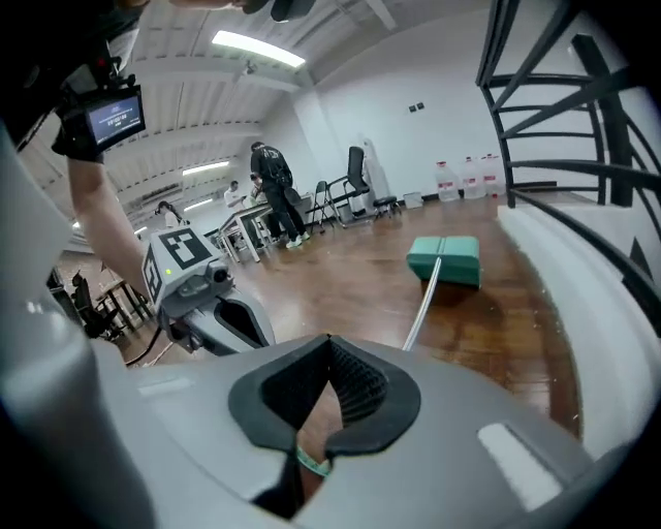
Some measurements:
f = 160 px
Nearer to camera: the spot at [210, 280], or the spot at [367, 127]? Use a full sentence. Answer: Weighing the spot at [210, 280] against the spot at [367, 127] for camera distance, the nearer is the spot at [210, 280].
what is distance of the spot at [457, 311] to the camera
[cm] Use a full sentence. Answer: The spot at [457, 311] appears at a camera distance of 39 cm.
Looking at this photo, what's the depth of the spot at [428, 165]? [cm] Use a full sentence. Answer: The distance from the camera to the spot at [428, 165] is 168 cm.
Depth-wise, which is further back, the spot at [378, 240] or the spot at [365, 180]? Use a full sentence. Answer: Of the two, the spot at [378, 240] and the spot at [365, 180], the farther is the spot at [365, 180].
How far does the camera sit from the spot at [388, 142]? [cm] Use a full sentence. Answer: By my estimate, the spot at [388, 142] is 177 cm from the camera.
